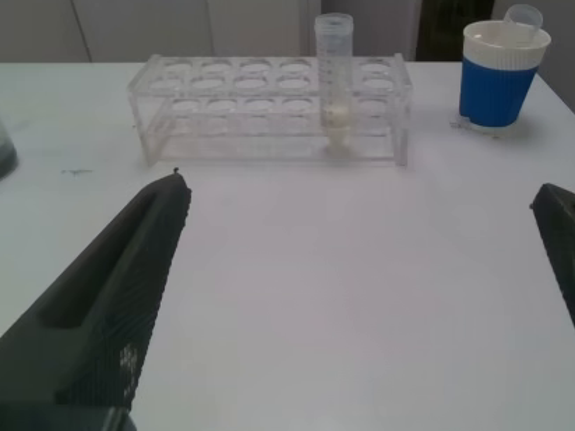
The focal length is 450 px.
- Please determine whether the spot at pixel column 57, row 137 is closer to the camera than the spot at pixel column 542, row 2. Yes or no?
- yes
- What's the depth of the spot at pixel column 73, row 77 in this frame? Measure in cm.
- 59.0 centimetres
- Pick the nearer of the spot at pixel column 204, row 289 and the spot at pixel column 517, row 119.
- the spot at pixel column 204, row 289
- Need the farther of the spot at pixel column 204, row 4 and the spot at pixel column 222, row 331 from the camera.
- the spot at pixel column 204, row 4
